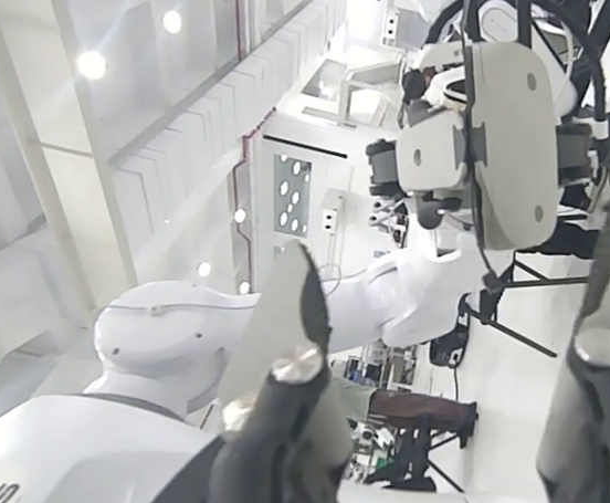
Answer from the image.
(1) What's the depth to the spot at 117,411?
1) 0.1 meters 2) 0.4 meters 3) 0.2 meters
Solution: 2
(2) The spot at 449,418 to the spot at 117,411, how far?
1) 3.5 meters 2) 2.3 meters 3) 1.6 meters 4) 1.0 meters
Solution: 1
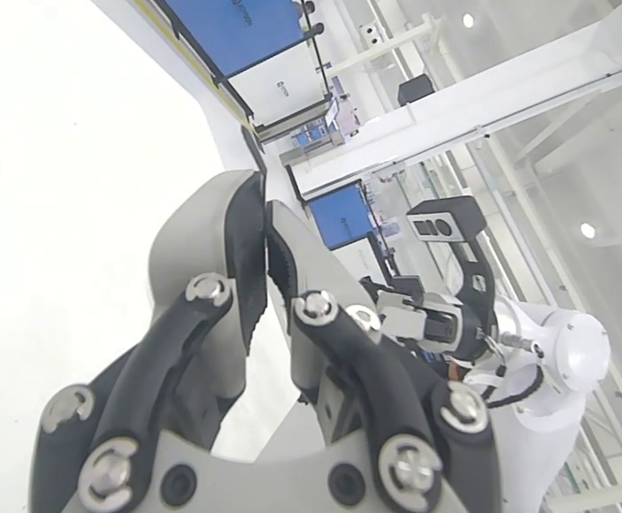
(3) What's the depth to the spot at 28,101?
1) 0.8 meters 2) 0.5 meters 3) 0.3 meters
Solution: 3
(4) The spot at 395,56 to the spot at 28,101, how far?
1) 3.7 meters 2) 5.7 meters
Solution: 2
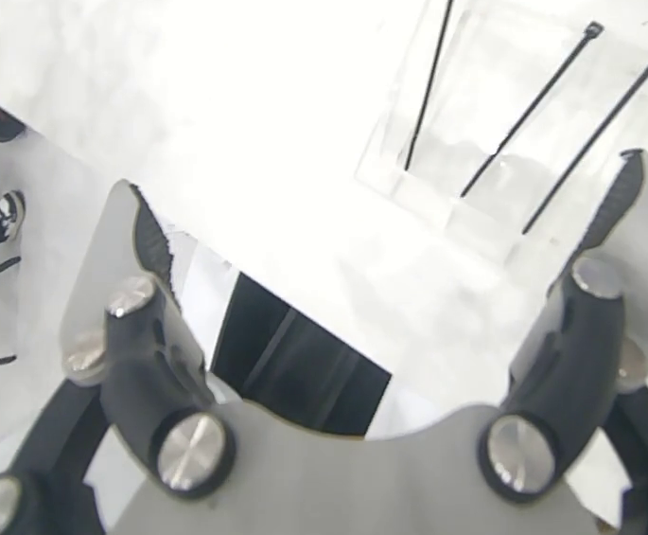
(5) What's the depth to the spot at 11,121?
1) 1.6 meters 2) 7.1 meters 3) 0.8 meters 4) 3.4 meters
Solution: 1
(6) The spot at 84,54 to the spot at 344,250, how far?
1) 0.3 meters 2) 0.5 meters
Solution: 1
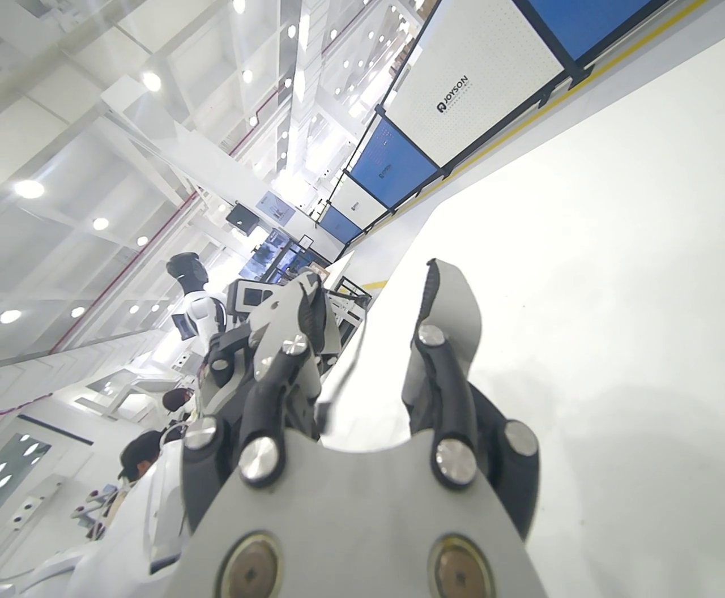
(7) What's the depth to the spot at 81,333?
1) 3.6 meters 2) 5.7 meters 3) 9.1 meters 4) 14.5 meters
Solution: 2
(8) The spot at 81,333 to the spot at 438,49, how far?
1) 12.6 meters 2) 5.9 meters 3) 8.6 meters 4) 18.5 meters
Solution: 3
